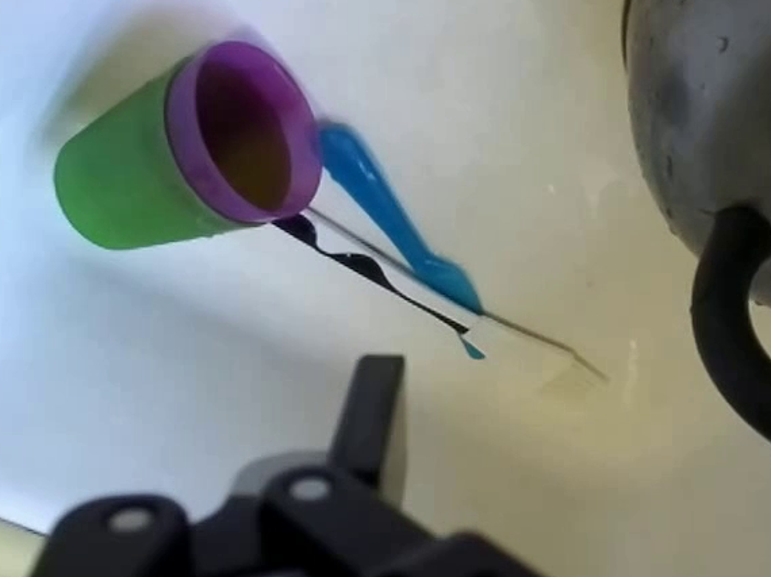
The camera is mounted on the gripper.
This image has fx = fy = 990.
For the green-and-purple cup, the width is 2.7 inches.
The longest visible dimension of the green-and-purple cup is 4.7 inches.
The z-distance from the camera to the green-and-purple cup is 15.5 inches.
